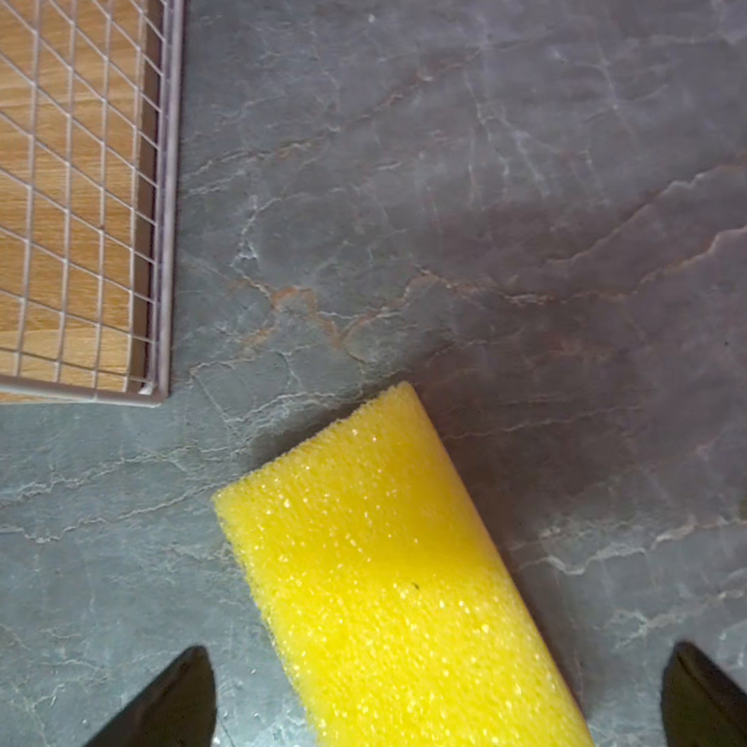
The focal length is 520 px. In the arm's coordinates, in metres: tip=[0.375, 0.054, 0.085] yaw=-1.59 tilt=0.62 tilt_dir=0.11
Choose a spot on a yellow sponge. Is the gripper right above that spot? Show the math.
Yellow sponge: at (420, 668)
Spot straight below the gripper: (439, 609)
Offset right in the image ≈ -0.006 m
Offset up in the image ≈ -0.015 m
Image right, in the arm's axes = (cos(yaw), sin(yaw)) = (cos(-1.59), sin(-1.59)) = (-0.019, -1.000)
Image up, in the arm's axes = (-sin(yaw), cos(yaw)) = (1.000, -0.019)
Move = offset right * image right + offset up * image up = -0.006 * (-0.019, -1.000) + (-0.015) * (1.000, -0.019) = (-0.015, 0.006) m
Target = tip + move = (0.375, 0.054) + (-0.015, 0.006) = (0.360, 0.060) m
Length of the move = sqrt((-0.015)^2 + 0.006^2) = 0.016 m
Lined up (within 0.02 m)? 0.016 < 0.02, so yes
